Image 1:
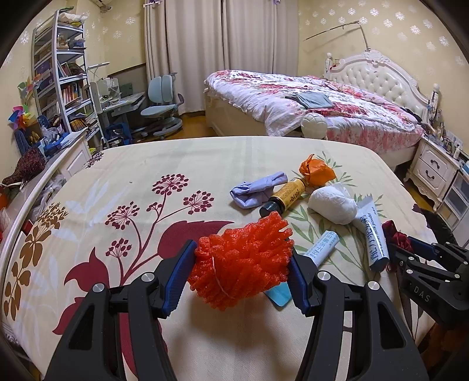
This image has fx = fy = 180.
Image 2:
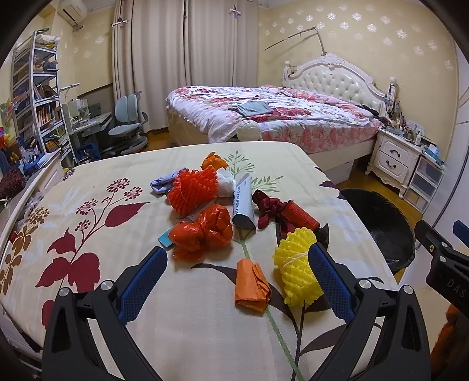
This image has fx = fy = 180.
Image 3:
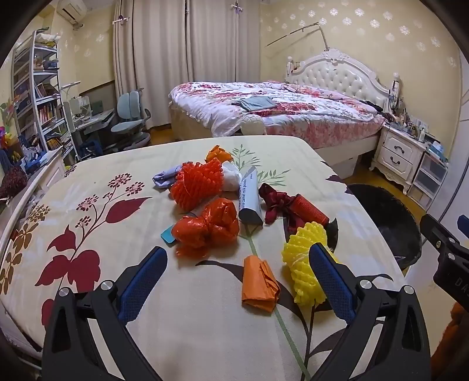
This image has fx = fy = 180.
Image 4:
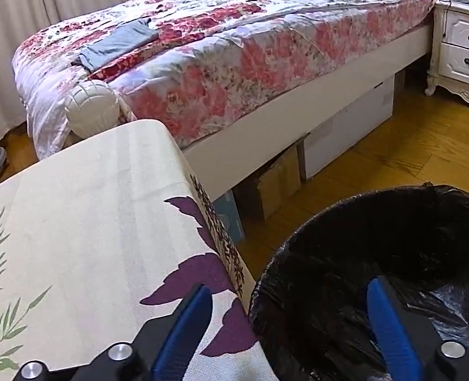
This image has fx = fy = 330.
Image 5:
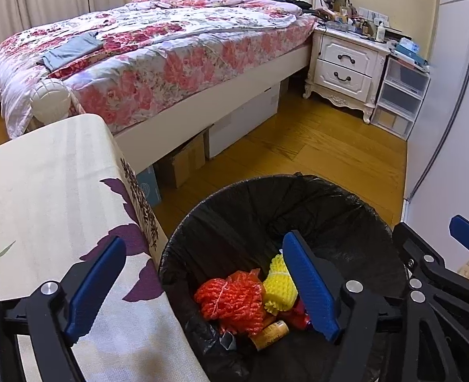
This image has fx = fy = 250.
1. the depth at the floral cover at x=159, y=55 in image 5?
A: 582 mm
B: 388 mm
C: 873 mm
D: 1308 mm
A
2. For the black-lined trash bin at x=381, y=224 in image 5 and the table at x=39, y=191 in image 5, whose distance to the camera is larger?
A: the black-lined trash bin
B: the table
A
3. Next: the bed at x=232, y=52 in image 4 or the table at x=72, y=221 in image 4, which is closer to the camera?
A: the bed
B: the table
B
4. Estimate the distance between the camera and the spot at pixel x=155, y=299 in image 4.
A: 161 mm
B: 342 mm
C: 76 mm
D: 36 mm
A
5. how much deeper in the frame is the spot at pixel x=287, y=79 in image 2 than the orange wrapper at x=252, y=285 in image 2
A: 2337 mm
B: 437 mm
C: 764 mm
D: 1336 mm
A
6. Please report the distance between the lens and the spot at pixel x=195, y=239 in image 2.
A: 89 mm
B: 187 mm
B
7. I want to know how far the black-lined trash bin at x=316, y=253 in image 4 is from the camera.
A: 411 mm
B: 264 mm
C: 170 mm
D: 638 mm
B
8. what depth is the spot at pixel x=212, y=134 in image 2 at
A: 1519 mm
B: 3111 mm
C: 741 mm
C
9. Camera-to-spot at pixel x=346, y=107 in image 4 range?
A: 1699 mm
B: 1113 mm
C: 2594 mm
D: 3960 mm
B
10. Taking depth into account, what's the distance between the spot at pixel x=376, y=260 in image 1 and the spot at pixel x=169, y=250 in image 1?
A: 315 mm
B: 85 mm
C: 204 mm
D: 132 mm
C
